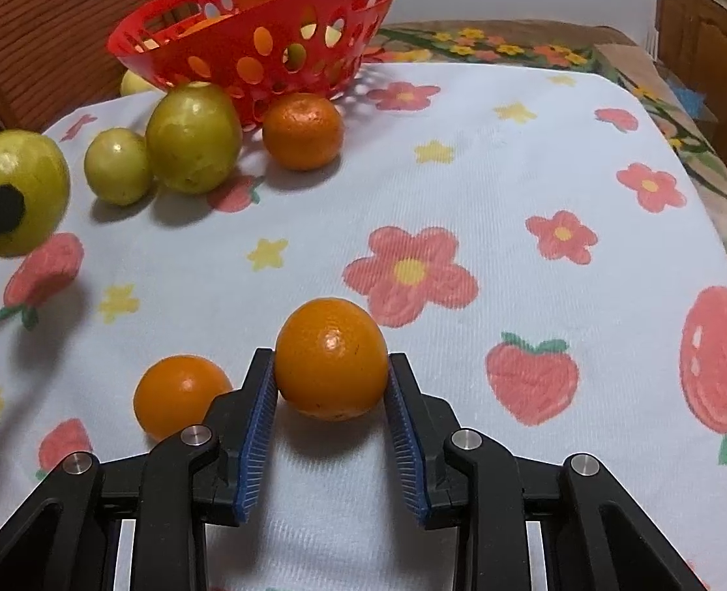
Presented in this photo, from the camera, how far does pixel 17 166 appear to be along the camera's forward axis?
0.107 meters

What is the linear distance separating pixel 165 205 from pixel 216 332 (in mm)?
112

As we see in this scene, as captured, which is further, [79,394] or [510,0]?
[510,0]

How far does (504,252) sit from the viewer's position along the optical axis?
0.167 metres

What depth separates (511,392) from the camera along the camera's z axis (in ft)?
0.425

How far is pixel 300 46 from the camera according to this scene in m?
0.204

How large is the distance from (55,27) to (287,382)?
42.95 inches

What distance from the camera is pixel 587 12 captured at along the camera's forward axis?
142.6 centimetres

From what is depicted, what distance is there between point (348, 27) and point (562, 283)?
0.187 m

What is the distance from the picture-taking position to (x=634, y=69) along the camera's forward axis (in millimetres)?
838

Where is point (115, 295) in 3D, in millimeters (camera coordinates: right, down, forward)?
(-127, 2, 179)

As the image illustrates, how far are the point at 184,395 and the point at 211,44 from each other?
0.178m

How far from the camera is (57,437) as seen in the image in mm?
130

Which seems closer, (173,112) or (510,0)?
(173,112)

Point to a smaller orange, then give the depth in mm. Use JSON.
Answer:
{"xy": [180, 393], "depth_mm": 113}

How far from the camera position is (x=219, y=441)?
0.257 feet

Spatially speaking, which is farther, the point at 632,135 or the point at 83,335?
the point at 632,135

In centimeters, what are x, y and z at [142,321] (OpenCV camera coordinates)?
(-10.2, 1.4, 16.6)
